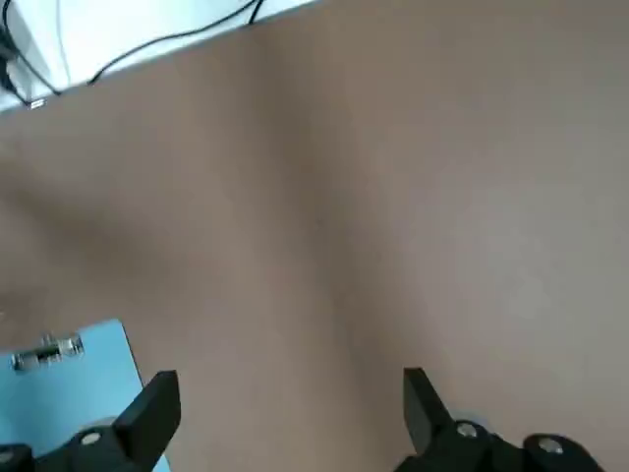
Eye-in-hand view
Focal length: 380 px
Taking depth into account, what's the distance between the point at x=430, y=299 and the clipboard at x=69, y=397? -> 0.555 metres
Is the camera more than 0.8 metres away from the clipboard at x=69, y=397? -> No
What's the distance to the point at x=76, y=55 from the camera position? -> 0.545 metres
